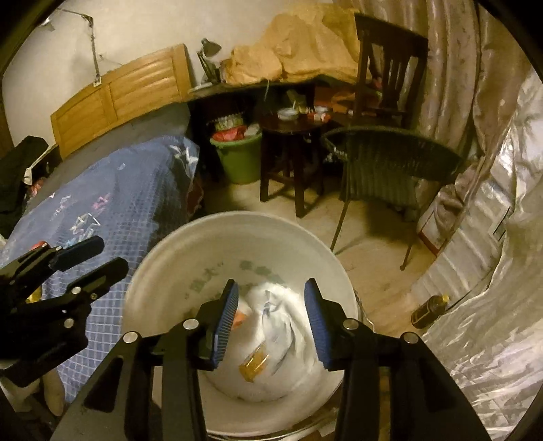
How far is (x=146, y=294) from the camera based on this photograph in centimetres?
21.9

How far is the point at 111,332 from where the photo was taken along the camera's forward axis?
0.604 feet

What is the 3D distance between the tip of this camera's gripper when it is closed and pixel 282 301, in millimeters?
227

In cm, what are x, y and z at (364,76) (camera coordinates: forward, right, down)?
(61.1, 38.1, -63.4)

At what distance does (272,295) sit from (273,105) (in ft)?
3.599

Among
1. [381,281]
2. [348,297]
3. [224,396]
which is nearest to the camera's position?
[348,297]

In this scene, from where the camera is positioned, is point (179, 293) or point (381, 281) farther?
point (381, 281)

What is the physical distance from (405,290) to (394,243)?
0.251 meters

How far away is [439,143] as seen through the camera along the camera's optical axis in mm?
342

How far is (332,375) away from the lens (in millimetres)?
133

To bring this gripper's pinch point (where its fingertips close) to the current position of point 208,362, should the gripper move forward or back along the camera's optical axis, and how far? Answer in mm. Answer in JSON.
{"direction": "back", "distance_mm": 64}

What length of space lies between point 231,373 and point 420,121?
3.701 ft

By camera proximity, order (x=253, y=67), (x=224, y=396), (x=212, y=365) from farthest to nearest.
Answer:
1. (x=253, y=67)
2. (x=224, y=396)
3. (x=212, y=365)

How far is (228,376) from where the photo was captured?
288mm

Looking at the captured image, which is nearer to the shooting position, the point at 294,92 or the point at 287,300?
the point at 287,300

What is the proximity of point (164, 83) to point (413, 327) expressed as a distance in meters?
2.168

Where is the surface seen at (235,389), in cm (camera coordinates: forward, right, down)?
(27.4, -6.1, 26.8)

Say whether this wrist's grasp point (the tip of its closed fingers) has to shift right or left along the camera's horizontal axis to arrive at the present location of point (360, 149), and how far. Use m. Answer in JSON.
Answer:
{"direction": "right", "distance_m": 0.240}

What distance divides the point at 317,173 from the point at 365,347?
3.543ft

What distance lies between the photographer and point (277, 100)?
3.465 ft

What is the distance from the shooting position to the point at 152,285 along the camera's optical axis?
0.756 ft

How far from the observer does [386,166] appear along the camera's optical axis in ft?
1.682

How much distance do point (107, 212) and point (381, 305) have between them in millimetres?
914

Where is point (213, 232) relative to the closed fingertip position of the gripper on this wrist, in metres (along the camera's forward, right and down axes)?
(0.147, -0.079, -0.035)

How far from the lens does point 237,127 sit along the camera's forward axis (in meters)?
1.054

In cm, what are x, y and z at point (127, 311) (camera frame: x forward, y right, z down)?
(18.3, -16.3, 9.0)

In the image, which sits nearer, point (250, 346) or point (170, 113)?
point (250, 346)
